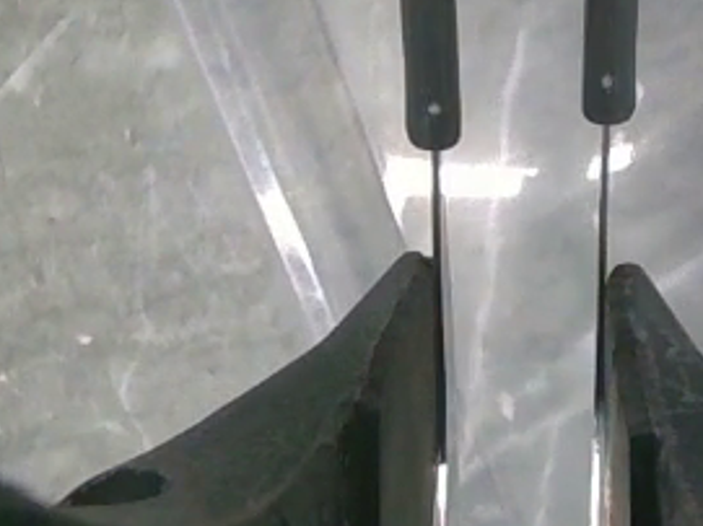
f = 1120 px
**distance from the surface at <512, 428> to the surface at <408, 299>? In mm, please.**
142

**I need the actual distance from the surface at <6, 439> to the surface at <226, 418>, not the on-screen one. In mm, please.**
210

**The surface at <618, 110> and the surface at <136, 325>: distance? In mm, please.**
162

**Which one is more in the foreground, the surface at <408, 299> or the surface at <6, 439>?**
surface at <408, 299>

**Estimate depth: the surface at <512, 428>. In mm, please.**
258

